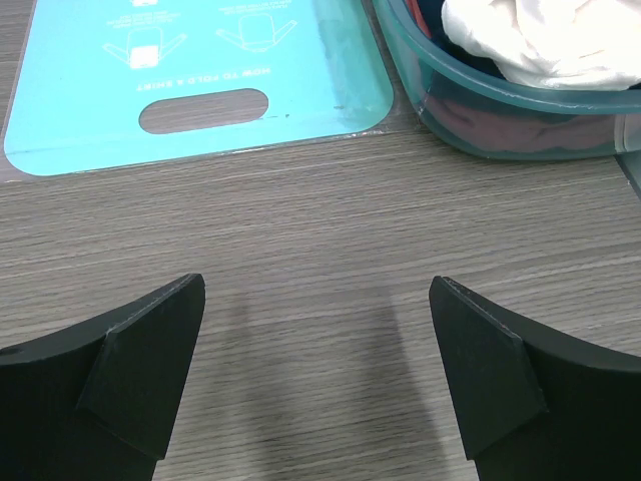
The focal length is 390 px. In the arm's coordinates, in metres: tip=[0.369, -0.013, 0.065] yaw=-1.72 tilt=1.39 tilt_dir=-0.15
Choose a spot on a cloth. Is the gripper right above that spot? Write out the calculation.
Cloth: at (546, 44)
Spot straight below the gripper: (318, 326)
Gap right in the image ≈ 0.088 m
Gap up in the image ≈ 0.079 m
Image right, in the arm's axes = (cos(yaw), sin(yaw)) = (cos(-1.72), sin(-1.72)) = (-0.149, -0.989)
Image up, in the arm's axes = (-sin(yaw), cos(yaw)) = (0.989, -0.149)
Move = gap right × image right + gap up × image up = 0.088 × (-0.149, -0.989) + 0.079 × (0.989, -0.149) = (0.065, -0.099) m
Goal = tip + move = (0.369, -0.013) + (0.065, -0.099) = (0.434, -0.112) m
Length of the move = √(0.065² + (-0.099)²) = 0.118 m
Lined up (within 0.02 m)? 0.118 ≥ 0.02, so no
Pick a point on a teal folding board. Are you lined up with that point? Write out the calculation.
Teal folding board: at (101, 60)
Spot straight below the gripper: (318, 326)
Gap right in the image ≈ -0.157 m
Gap up in the image ≈ 0.193 m
Image right, in the arm's axes = (cos(yaw), sin(yaw)) = (cos(-1.72), sin(-1.72)) = (-0.149, -0.989)
Image up, in the arm's axes = (-sin(yaw), cos(yaw)) = (0.989, -0.149)
Move = gap right × image right + gap up × image up = -0.157 × (-0.149, -0.989) + 0.193 × (0.989, -0.149) = (0.214, 0.127) m
Goal = tip + move = (0.369, -0.013) + (0.214, 0.127) = (0.583, 0.114) m
Length of the move = √(0.214² + 0.127²) = 0.249 m
Lined up (within 0.02 m)? 0.249 ≥ 0.02, so no
